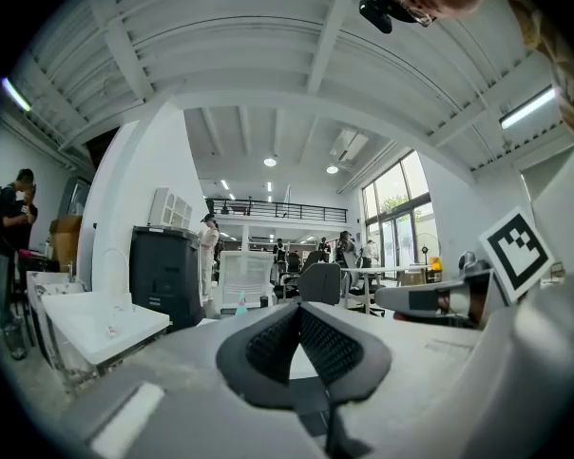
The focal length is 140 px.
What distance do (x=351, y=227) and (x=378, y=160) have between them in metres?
3.020

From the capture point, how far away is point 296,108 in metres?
1.185

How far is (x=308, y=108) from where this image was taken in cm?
117.5

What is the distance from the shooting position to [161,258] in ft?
3.051

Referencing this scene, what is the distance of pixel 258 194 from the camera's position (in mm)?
7022

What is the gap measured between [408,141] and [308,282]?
79.44 inches

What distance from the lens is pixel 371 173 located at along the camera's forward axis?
4.797m

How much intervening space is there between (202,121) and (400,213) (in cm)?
775.9

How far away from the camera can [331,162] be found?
229.96 inches

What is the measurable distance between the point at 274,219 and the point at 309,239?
2009 millimetres

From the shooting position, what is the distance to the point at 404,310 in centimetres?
9.5

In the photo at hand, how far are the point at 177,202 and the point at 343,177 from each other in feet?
21.417

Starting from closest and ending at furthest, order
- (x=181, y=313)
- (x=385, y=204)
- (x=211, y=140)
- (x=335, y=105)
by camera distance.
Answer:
(x=181, y=313) < (x=335, y=105) < (x=385, y=204) < (x=211, y=140)

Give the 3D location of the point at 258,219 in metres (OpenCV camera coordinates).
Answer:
(-1.177, -0.398, 5.953)

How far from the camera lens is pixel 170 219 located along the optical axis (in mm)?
2182

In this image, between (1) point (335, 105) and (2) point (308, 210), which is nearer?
(1) point (335, 105)

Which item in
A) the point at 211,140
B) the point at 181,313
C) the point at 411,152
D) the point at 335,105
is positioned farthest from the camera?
the point at 211,140

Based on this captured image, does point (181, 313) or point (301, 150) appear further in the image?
point (301, 150)

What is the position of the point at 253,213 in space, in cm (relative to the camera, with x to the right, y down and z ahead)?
(-152.5, -72.9, 637.5)

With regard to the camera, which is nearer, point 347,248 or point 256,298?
point 256,298

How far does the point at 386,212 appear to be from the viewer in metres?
4.410

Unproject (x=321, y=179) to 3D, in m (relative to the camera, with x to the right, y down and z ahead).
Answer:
(1.671, -2.452, 6.607)

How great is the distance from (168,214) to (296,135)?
5.018 meters
